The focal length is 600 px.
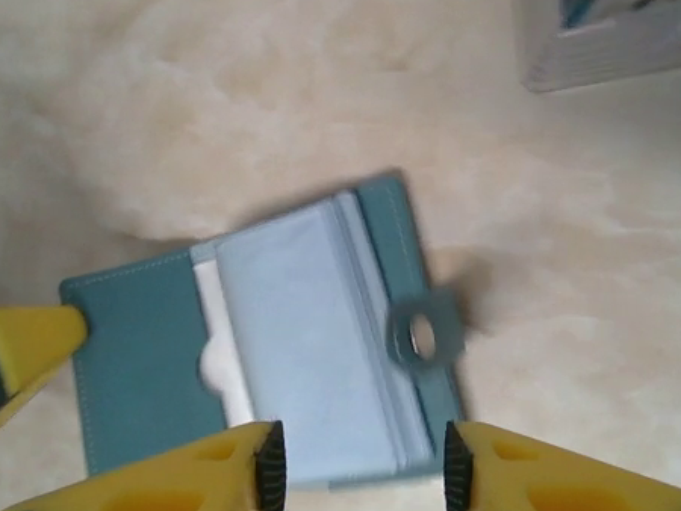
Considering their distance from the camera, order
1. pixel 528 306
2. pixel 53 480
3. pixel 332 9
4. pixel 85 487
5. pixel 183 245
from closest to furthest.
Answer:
pixel 85 487, pixel 528 306, pixel 332 9, pixel 183 245, pixel 53 480

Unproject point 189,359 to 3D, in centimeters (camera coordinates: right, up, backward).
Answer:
(-6.3, -4.3, -25.3)

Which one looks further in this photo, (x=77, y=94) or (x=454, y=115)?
(x=77, y=94)

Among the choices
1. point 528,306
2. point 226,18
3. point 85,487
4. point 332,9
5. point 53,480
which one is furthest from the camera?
point 53,480

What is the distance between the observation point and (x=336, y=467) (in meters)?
0.225

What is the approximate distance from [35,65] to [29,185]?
62mm

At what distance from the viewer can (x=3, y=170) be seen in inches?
12.72

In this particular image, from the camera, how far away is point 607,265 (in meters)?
0.175

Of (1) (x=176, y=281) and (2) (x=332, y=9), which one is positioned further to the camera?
(1) (x=176, y=281)

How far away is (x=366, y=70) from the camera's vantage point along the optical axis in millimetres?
210

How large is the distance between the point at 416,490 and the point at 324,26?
0.562ft

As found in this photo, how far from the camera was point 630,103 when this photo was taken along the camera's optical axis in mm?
168

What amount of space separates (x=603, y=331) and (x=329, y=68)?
0.131m

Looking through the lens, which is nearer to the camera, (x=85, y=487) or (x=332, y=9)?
(x=85, y=487)

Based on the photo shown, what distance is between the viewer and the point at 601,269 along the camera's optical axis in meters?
0.176

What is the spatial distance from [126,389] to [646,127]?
218 mm

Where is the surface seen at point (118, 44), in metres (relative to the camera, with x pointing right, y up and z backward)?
(-0.102, 0.097, -0.273)

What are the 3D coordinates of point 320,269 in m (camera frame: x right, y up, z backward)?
(-0.007, -0.005, -0.222)

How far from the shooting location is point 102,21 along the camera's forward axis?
0.910 ft

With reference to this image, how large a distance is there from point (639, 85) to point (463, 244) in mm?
71

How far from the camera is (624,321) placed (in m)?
0.174

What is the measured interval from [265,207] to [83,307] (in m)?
0.091

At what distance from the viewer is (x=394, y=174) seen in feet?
0.682
